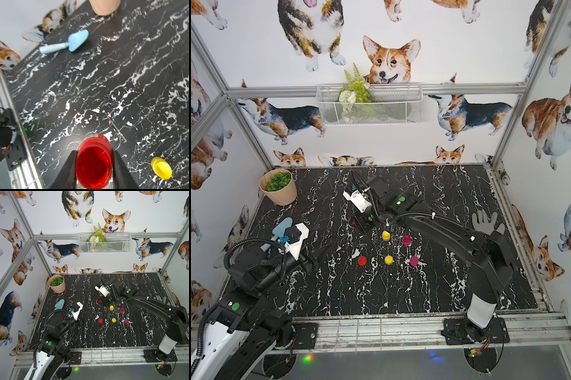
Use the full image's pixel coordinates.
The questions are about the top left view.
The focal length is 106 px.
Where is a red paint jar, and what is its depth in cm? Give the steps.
Location: (93, 167)
Edges: (76, 161), (113, 161)
Apparent span = 113 - 76 = 37 px
Physical span: about 2.9 cm
Distance from the camera = focal length * physical span / apparent span = 106 * 2.9 / 37 = 8.3 cm
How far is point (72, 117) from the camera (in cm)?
33.6
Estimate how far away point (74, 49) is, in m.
0.402
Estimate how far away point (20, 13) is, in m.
0.402
